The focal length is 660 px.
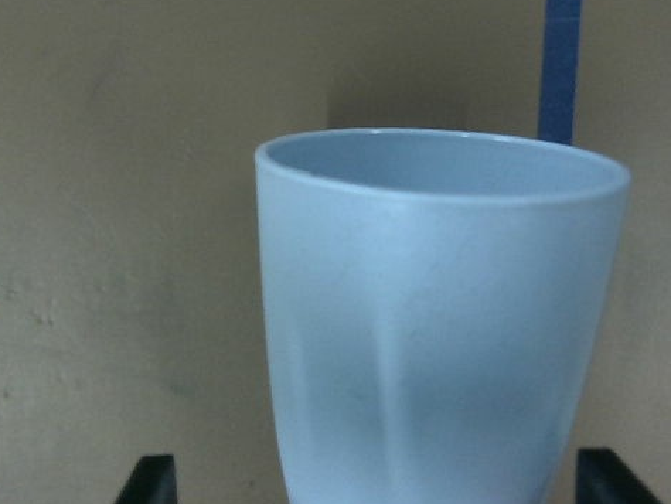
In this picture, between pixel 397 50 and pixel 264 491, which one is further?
pixel 264 491

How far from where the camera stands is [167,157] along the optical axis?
0.578 ft

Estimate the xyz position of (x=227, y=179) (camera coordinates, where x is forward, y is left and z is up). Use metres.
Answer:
(0.178, 0.030, 0.020)

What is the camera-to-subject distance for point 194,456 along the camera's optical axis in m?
0.20

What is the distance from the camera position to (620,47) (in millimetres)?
178

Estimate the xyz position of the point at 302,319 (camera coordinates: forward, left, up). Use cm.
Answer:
(12.7, 0.6, -1.3)

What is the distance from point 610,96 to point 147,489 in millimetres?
153

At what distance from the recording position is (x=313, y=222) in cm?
11.8

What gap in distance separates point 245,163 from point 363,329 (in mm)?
76

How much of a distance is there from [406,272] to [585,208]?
0.04 meters

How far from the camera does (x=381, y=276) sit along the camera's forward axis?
114 millimetres

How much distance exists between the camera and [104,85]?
0.560 ft

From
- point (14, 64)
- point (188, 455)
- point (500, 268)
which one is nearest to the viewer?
point (500, 268)

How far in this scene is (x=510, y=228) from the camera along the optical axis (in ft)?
0.36

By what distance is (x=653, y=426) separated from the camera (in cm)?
20.5

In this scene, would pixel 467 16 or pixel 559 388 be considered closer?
pixel 559 388

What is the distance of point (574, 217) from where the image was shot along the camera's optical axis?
124 millimetres

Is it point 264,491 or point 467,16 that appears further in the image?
point 264,491

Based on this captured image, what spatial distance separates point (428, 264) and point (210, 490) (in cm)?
12.4

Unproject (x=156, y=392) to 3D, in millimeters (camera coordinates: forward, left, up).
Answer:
(191, 52, -41)

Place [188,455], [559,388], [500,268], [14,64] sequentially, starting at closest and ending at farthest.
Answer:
[500,268]
[559,388]
[14,64]
[188,455]

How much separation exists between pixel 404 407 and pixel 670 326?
11.6 cm

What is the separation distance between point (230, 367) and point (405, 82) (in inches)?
3.71
